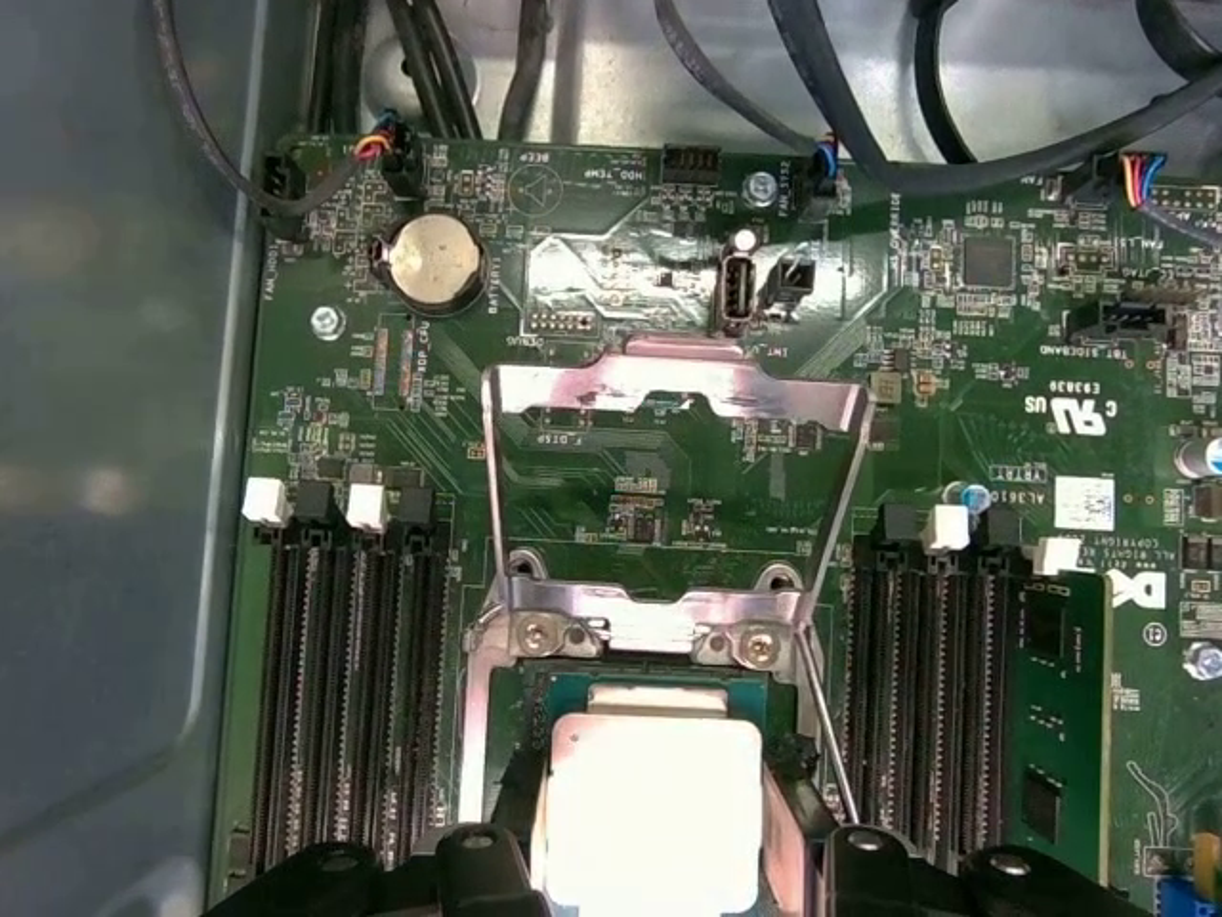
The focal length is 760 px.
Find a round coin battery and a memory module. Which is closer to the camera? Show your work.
Round coin battery: at (436, 258), depth ≈ 16.3 cm
Memory module: at (1060, 709), depth ≈ 14.1 cm
Depths: 14.1 < 16.3
Closer to the camera: memory module
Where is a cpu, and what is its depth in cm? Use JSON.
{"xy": [650, 805], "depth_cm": 15.0}
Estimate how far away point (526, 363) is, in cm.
16.8
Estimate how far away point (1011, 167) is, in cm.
16.0
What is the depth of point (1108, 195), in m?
0.162
